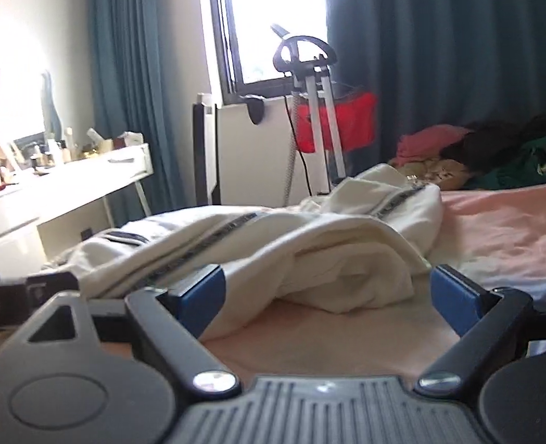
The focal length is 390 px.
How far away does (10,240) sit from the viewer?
117.0 centimetres

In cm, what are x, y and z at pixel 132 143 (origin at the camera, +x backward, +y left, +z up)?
(-195.2, 75.9, 40.0)

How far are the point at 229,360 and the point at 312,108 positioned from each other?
1.009 meters

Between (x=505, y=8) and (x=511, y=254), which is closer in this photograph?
(x=511, y=254)

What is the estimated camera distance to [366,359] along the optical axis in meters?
0.346

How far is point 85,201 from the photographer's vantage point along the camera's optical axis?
61.40 inches

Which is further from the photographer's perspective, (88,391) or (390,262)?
(390,262)

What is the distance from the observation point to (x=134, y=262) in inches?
19.52

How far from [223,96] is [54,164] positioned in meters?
0.982

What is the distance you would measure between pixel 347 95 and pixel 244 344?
1184 millimetres

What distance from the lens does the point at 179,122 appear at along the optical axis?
81.29 inches

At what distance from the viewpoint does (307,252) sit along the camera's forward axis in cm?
44.2

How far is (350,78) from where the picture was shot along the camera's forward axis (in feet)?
5.285

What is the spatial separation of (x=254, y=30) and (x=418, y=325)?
1852 mm

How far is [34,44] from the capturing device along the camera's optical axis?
1.610 meters

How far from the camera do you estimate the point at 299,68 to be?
1196 millimetres

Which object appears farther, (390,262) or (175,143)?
(175,143)

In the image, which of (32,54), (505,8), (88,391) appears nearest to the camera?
(88,391)

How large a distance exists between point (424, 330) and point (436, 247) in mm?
191

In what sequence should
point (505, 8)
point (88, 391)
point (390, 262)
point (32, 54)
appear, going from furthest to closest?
1. point (32, 54)
2. point (505, 8)
3. point (390, 262)
4. point (88, 391)

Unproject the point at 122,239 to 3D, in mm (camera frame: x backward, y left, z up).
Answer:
(-594, 244, -31)

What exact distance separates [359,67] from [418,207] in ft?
4.015

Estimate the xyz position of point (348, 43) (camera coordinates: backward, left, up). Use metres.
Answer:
(-1.564, -0.323, 0.788)
